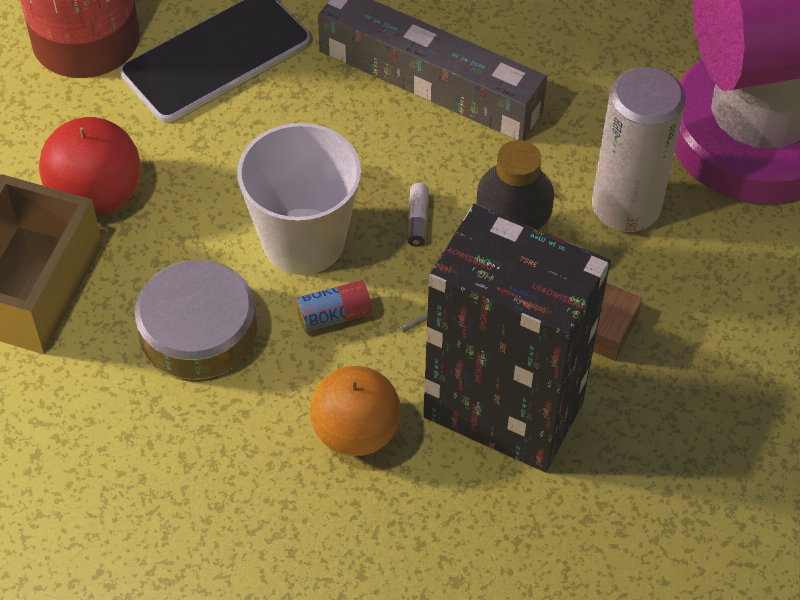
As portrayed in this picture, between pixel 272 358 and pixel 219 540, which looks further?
pixel 272 358

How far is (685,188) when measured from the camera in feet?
4.332

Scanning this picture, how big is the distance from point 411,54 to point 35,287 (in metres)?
0.349

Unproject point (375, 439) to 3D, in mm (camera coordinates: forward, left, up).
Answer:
(1154, 16, -94)

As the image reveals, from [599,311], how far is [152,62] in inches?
18.38

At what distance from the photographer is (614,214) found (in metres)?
1.279

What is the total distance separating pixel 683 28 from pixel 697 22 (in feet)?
0.500

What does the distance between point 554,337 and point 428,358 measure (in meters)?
0.121

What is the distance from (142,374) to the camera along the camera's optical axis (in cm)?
122.3

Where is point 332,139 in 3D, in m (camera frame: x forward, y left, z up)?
(1.240, 0.049, 0.116)

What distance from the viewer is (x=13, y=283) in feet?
4.139

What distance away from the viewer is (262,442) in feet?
3.913

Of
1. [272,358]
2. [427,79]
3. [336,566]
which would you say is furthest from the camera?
[427,79]

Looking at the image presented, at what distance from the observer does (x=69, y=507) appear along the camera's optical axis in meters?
1.163

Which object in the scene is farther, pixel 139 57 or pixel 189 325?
pixel 139 57

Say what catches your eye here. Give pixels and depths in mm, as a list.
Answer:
- can (637,148): 1210 mm
- phone (214,57): 1380 mm

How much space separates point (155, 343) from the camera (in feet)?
3.929

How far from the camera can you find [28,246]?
128.0cm
